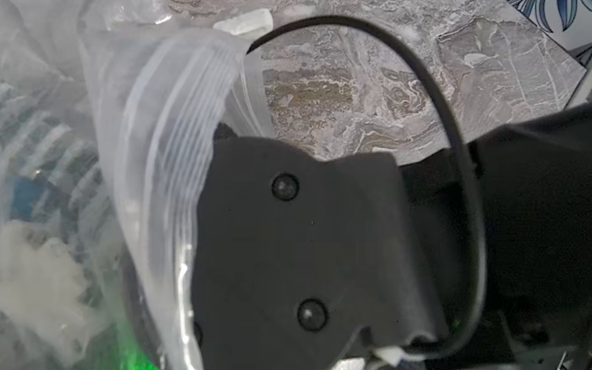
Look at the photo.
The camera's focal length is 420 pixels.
Q: Distance from camera: which is greater, the point at column 305, row 122 or the point at column 436, row 62? Tell me briefly.
A: The point at column 436, row 62 is the more distant one.
Q: From where this photo was taken, how far away is the point at column 585, row 6? Tell me briefly.
A: 55.5 centimetres, roughly.
Q: depth from camera for the point at column 498, row 112
Tell me briefly.
A: I'd say 45.0 centimetres.
